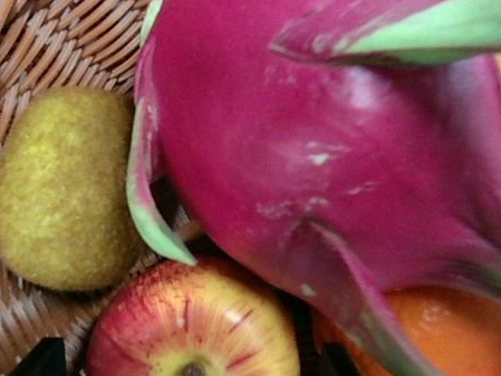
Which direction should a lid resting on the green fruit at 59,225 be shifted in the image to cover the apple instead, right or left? Right
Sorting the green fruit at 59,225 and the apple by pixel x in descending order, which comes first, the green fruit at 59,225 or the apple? The apple
